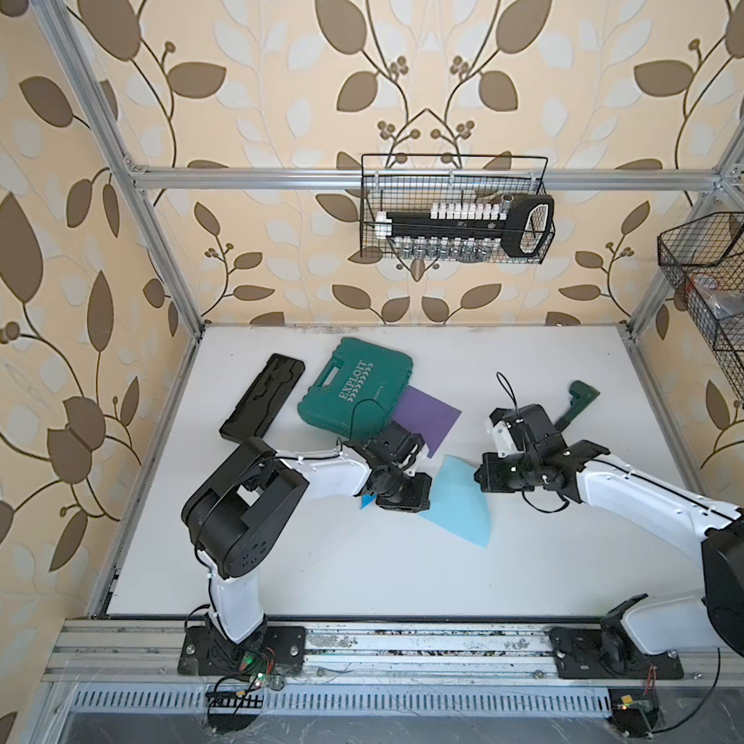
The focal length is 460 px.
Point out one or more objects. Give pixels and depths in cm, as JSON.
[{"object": "purple square paper", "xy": [419, 412], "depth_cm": 109.5}, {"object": "green plastic tool case", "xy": [358, 392], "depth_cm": 102.9}, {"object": "black foam tool tray", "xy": [254, 415], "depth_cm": 103.7}]
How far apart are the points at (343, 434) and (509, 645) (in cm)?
49.1
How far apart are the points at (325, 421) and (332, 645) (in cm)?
42.0
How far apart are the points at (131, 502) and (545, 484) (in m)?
0.84
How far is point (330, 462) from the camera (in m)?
0.61
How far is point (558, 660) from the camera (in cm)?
73.3
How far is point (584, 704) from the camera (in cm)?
70.4
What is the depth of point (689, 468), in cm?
100.9
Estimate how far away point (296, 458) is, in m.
0.57
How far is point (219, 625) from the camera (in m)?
0.61
